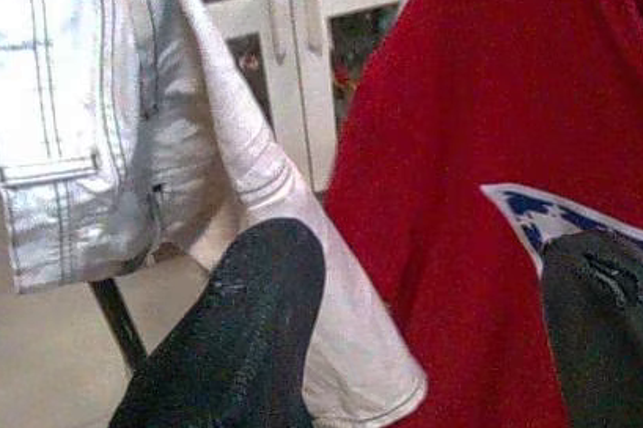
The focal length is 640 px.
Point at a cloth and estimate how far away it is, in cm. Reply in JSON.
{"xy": [132, 142], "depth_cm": 36.3}
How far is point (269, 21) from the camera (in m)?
1.04
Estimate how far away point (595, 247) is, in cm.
8.8
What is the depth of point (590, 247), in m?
0.09
